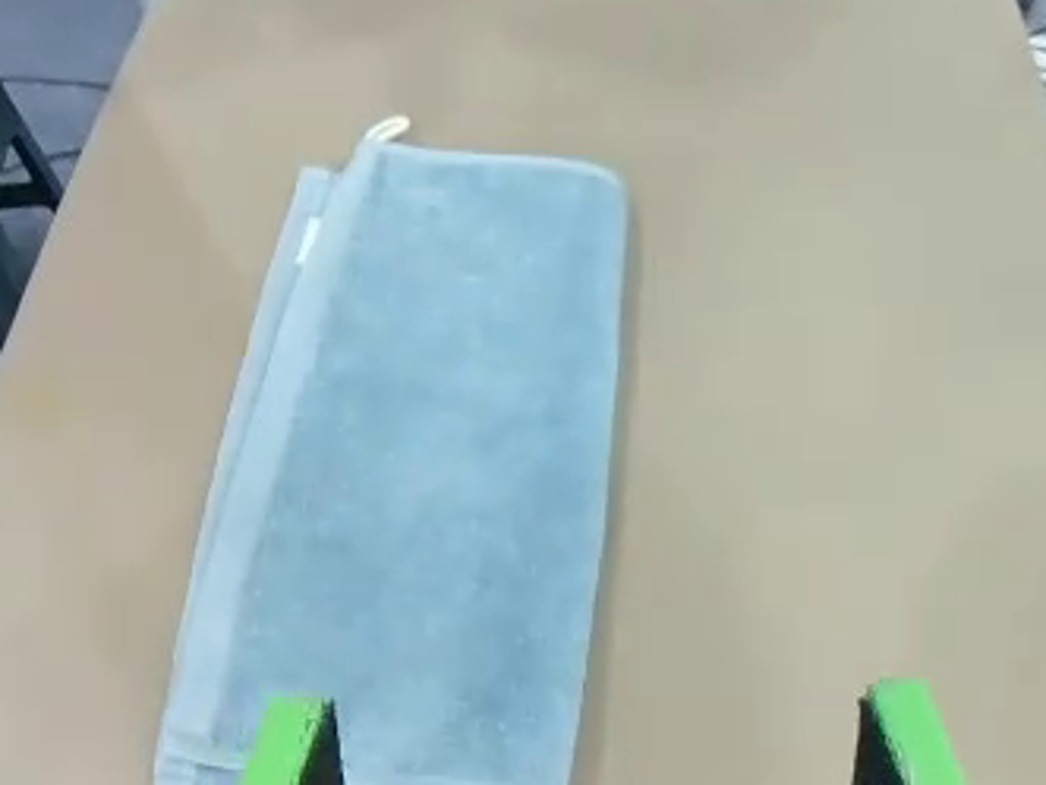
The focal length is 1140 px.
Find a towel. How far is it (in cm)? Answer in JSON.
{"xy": [408, 487], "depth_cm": 51.1}
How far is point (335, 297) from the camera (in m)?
0.563
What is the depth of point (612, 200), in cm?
61.1
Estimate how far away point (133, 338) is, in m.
0.546
